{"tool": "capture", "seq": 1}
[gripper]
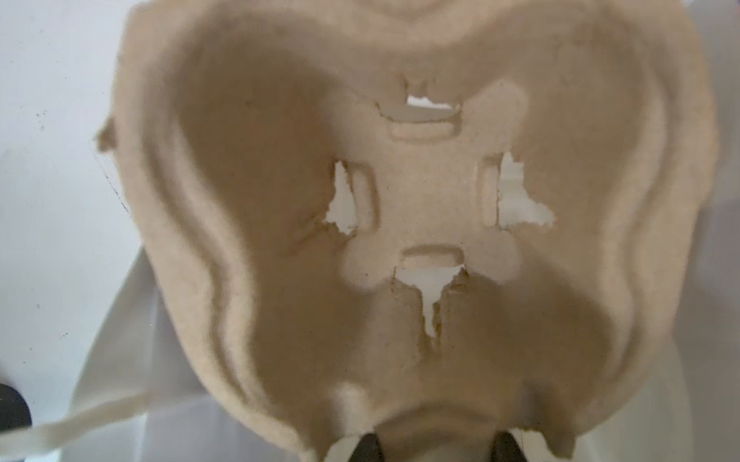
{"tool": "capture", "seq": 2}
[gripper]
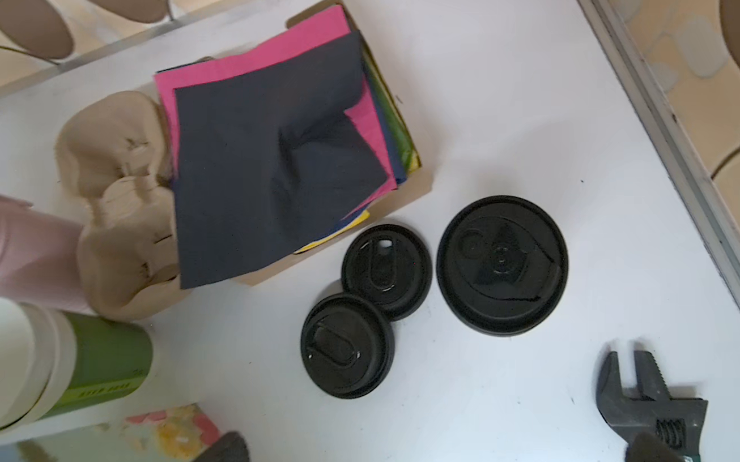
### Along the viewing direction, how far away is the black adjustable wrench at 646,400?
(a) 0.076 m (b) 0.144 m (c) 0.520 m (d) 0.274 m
(d)

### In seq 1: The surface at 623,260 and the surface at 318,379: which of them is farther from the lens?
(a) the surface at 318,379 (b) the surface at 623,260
(a)

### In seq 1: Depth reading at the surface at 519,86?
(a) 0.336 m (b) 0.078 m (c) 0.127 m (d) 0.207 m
(b)

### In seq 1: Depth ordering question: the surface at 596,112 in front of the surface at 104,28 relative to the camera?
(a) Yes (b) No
(a)

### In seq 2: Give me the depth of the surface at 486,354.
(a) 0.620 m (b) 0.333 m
(b)

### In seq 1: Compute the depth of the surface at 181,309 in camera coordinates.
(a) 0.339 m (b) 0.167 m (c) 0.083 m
(c)

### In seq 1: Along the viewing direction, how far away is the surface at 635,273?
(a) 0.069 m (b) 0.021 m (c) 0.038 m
(a)

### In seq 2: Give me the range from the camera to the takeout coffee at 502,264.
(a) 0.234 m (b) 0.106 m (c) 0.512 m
(a)

